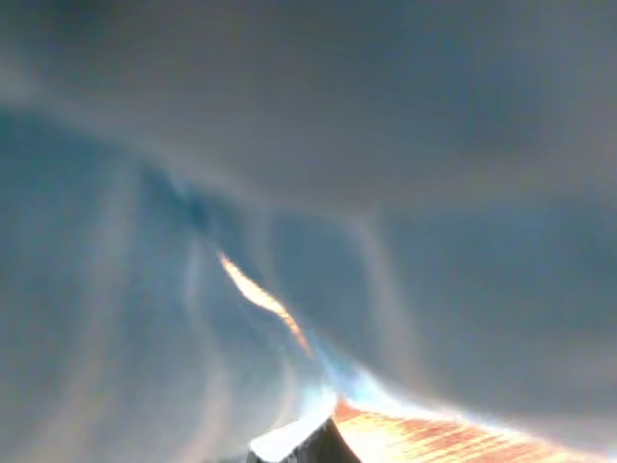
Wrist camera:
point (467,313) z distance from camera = 11 cm
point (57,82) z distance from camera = 11 cm
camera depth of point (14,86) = 11 cm
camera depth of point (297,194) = 12 cm
